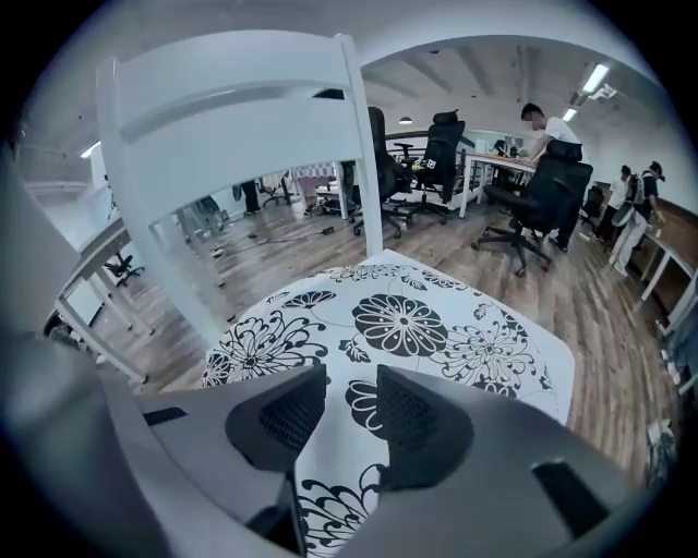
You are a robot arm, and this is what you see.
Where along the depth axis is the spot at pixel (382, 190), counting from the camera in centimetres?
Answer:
In this image, the depth of the spot at pixel (382, 190) is roughly 109.5 cm.
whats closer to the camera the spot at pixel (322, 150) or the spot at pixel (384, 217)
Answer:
Comparing the spot at pixel (322, 150) and the spot at pixel (384, 217), the smaller distance from the camera belongs to the spot at pixel (322, 150).
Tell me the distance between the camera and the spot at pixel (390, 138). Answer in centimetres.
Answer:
The distance from the camera to the spot at pixel (390, 138) is 180.7 cm.
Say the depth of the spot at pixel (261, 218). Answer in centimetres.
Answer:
The camera sees the spot at pixel (261, 218) at a depth of 245.4 cm.
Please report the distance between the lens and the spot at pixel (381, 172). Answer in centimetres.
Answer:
The spot at pixel (381, 172) is at a depth of 104.5 cm.
